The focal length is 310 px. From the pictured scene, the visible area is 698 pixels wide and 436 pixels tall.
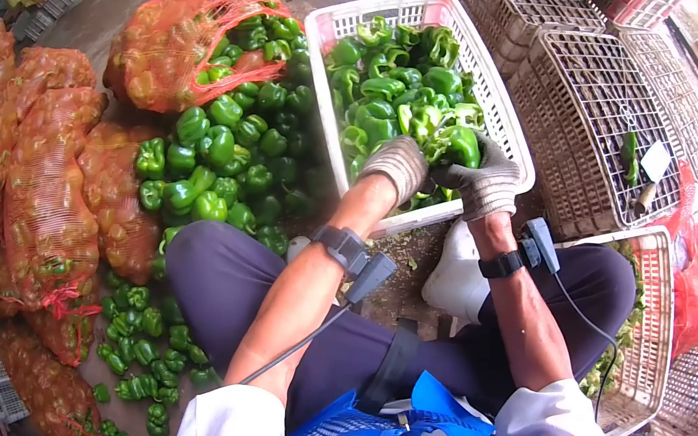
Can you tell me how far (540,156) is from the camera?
2.337 feet

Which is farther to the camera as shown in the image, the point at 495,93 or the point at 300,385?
the point at 495,93

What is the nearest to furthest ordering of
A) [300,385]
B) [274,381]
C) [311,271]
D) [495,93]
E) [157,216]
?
[274,381]
[311,271]
[300,385]
[495,93]
[157,216]

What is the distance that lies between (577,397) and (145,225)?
943 millimetres

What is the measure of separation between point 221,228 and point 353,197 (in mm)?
161

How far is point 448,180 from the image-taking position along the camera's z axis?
13.11 inches

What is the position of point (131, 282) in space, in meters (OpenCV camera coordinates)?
(-0.651, 0.178, 0.735)

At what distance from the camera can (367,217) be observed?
13.00 inches

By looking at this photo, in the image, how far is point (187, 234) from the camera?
1.041 feet

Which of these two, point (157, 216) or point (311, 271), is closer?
point (311, 271)

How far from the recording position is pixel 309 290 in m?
0.307

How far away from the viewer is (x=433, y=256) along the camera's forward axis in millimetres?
753

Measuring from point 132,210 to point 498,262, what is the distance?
0.809 meters

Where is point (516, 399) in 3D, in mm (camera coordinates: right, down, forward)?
(190, 208, 270)

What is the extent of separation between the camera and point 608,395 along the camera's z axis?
1.785 feet

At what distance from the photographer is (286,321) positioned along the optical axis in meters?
0.291

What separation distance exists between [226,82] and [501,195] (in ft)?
2.051

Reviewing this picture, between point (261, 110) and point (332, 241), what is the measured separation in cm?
54.4

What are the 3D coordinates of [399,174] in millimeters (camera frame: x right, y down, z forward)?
(56, -50, 346)

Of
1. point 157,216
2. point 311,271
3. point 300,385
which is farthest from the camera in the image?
point 157,216

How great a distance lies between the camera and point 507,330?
314mm

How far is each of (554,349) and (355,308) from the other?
1.670 ft

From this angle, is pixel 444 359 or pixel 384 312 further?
pixel 384 312
